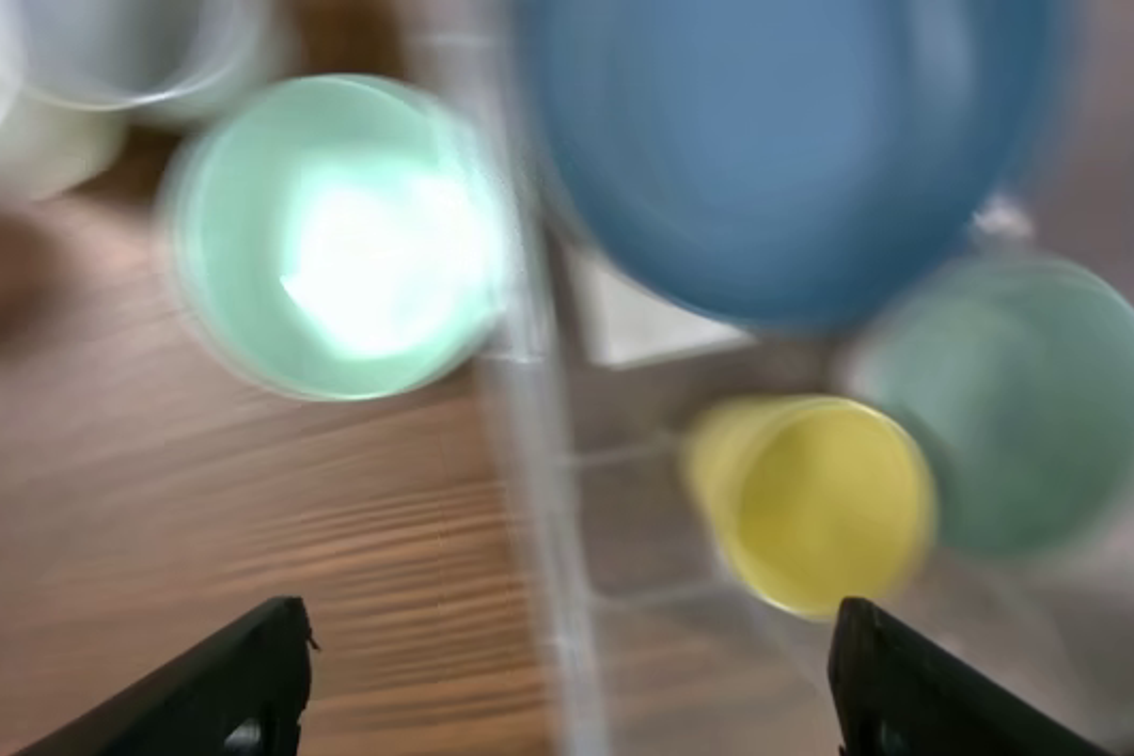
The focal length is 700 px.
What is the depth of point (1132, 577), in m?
0.358
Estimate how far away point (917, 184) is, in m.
0.310
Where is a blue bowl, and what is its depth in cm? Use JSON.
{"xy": [784, 137], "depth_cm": 31.3}
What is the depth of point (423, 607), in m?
0.324
